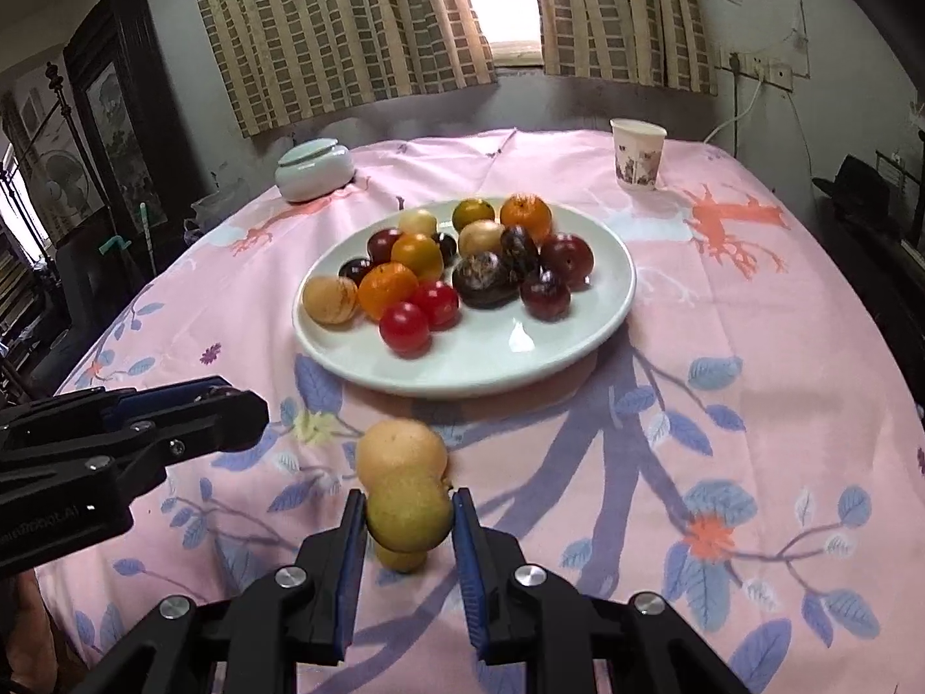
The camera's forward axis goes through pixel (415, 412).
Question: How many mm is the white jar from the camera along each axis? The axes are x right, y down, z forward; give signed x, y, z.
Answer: [-157, -374, 552]

